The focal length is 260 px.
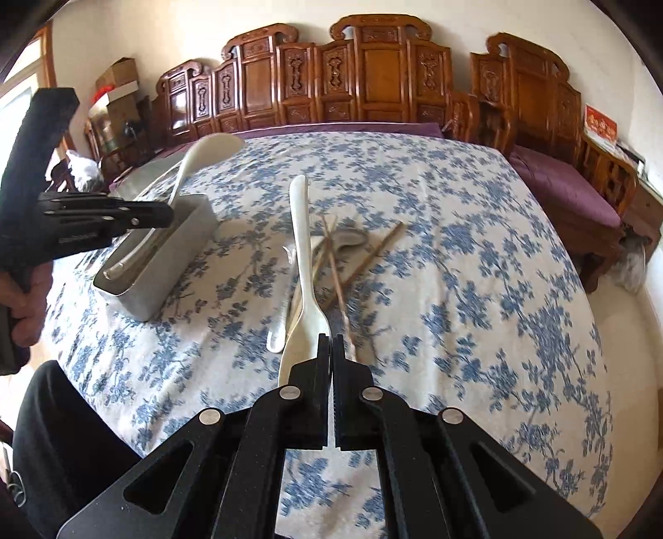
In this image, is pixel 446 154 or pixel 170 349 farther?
pixel 446 154

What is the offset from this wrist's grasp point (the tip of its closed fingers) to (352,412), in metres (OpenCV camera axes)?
(0.006, 0.006, -0.056)

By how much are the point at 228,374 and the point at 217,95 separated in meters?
1.743

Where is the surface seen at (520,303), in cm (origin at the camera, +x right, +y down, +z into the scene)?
(21.0, 2.6, 22.5)

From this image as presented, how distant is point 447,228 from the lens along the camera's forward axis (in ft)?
1.039

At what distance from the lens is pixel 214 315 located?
0.257m

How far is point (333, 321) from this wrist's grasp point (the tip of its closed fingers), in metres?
0.111

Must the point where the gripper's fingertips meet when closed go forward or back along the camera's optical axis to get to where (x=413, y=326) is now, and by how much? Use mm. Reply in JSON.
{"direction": "forward", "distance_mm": 97}

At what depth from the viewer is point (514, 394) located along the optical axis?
164 mm

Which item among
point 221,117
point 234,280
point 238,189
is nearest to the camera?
point 234,280

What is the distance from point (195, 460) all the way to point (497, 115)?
3.334 ft

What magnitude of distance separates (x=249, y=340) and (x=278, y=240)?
0.147m

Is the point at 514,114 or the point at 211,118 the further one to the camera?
the point at 211,118

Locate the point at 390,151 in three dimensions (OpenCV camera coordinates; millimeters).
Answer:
(138, -291, 518)

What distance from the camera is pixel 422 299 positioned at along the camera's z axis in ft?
0.805

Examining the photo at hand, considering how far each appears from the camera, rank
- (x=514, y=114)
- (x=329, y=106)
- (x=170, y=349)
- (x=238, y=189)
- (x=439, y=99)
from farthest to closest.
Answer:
(x=329, y=106), (x=439, y=99), (x=514, y=114), (x=238, y=189), (x=170, y=349)

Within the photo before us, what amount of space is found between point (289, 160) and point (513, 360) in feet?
1.815

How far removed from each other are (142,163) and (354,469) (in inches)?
80.47

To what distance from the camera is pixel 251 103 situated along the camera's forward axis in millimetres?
1207

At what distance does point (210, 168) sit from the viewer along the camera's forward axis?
58.0 cm

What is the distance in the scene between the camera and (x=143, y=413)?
17.9 cm

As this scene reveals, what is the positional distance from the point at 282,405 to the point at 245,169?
56.6 cm

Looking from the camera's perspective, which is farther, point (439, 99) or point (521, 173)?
point (439, 99)

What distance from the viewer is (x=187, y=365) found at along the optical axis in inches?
8.51

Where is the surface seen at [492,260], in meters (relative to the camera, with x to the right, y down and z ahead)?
(0.203, -0.024, 0.271)

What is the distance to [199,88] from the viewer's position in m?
1.195

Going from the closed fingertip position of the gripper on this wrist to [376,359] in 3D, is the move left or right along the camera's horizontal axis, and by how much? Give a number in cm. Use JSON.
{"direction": "right", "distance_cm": 3.9}
